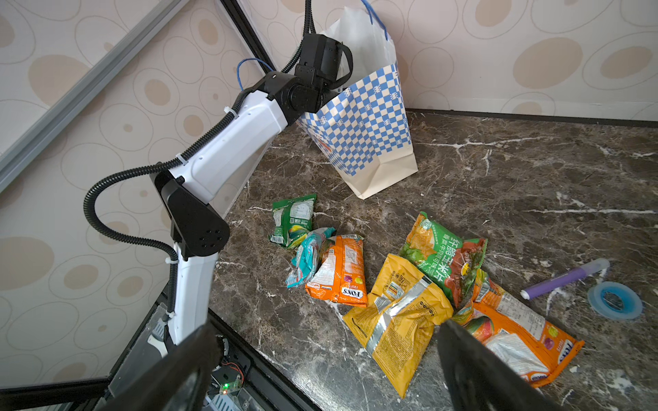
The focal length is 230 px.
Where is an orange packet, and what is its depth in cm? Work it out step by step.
Pixel: (337, 284)
Edges: (314, 274), (363, 270)
Apparent size = sqrt((363 - 314)**2 + (274 - 270)**2) = 49 px
Real size ~ 10.3 cm
Depth = focal length * real size / apparent size = 230 * 10.3 / 49 = 48.3 cm
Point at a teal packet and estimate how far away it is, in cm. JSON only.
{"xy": [309, 251], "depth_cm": 47.6}
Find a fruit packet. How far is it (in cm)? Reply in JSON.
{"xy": [449, 257], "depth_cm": 42.8}
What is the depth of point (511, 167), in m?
0.501
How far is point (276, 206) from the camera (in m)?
0.670
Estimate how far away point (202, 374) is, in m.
0.086
